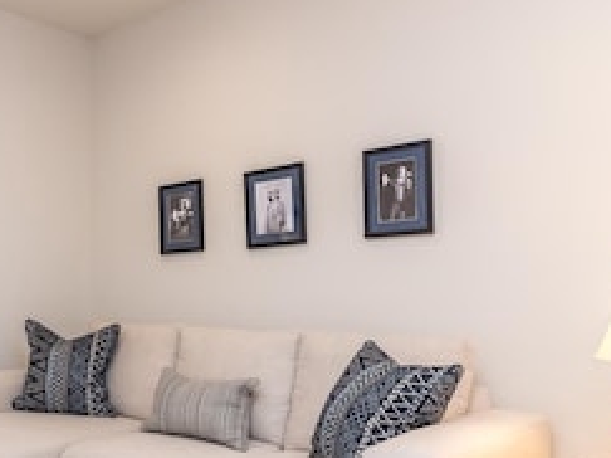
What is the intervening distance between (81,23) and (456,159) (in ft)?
7.85

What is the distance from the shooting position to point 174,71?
13.2 feet

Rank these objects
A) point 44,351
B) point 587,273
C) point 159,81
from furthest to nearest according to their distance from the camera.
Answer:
1. point 159,81
2. point 44,351
3. point 587,273

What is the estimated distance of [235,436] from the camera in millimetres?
2840

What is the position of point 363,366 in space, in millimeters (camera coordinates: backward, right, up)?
(-2753, 191, -508)

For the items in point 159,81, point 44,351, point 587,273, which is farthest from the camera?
point 159,81

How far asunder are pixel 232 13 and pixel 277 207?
3.46ft

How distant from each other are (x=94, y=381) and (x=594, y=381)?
6.83ft

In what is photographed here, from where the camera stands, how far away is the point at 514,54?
10.1 feet

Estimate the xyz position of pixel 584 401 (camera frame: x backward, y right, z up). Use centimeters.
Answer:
(-283, 94, -62)

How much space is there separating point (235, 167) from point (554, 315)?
1645mm

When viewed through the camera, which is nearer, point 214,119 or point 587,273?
point 587,273

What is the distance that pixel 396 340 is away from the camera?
2971mm

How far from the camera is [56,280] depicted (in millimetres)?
4131

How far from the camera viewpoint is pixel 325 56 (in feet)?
11.5

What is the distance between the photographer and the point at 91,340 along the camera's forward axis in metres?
3.48

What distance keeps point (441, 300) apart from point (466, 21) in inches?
43.6

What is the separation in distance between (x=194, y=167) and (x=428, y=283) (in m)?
1.43

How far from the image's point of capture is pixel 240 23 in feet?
12.4

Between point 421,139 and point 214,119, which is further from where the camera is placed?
point 214,119

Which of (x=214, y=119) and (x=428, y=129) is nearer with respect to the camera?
(x=428, y=129)

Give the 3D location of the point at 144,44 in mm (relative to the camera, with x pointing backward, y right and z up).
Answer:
(-4203, -951, 1077)

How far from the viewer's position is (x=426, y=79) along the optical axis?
3.25 meters
